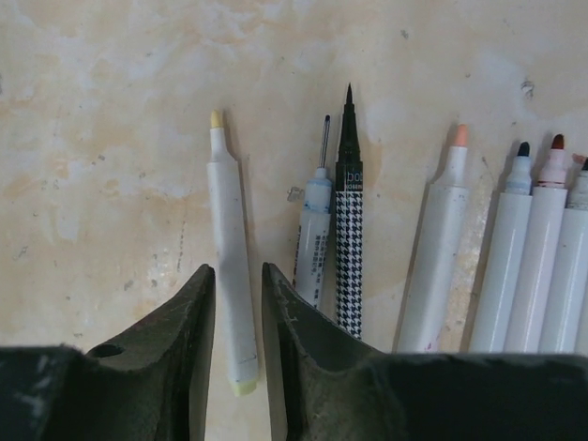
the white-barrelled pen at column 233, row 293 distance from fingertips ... 1.4 cm
